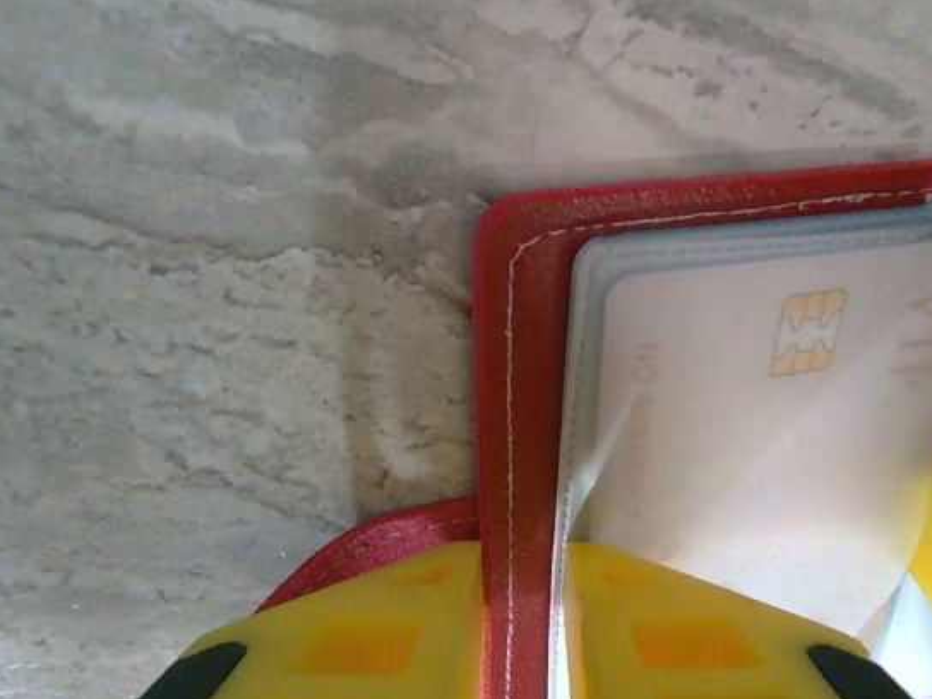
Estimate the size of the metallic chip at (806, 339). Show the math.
Physical span ~ 1.1 cm
Opposite edges: (800, 372), (816, 291)
Span in the image = sqrt((816 - 800)**2 + (372 - 291)**2) = 83 px
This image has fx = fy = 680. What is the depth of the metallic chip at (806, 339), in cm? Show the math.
Depth = focal length * physical span / span in the image = 680 * 1.1 / 83 = 9.0 cm
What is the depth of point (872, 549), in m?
0.103
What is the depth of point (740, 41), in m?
0.071
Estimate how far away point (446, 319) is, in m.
0.076
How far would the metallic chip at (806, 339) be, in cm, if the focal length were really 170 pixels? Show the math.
Depth = focal length * physical span / span in the image = 170 * 1.1 / 83 = 2.3 cm
